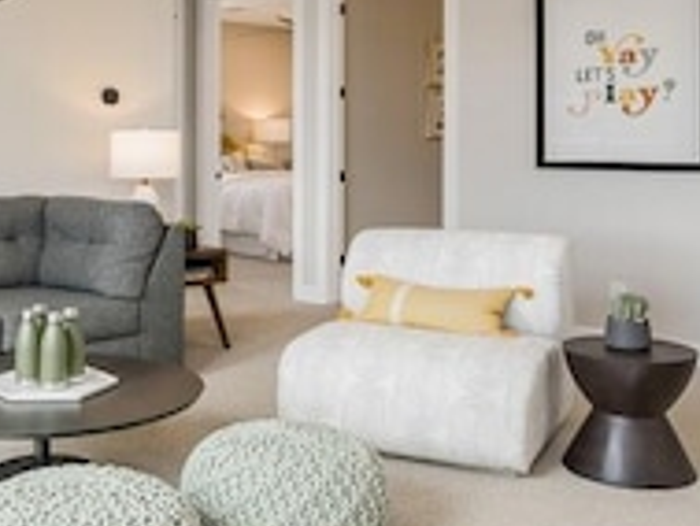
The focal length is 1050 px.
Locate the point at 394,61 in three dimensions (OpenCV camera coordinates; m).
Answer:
(0.31, -1.48, 7.57)

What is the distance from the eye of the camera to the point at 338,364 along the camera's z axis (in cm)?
364

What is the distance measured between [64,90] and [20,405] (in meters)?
2.74

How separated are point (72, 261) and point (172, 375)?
5.07 feet

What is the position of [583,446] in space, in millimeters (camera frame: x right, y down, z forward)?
(727, 564, 3520)

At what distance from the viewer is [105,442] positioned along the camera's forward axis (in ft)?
12.2

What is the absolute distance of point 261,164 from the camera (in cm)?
1087

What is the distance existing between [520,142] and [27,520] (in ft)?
13.3

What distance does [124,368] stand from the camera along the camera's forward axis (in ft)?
11.0

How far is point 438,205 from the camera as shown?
8.05 m

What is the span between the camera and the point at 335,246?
6744mm

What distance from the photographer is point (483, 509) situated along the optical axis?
3.18 meters

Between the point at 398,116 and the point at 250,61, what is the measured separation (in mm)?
4189

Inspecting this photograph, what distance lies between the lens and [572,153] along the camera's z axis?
5.55 metres

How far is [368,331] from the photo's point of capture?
373cm

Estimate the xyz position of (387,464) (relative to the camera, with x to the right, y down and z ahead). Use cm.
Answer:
(11, 64, 355)

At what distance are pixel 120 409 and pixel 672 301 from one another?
329 cm
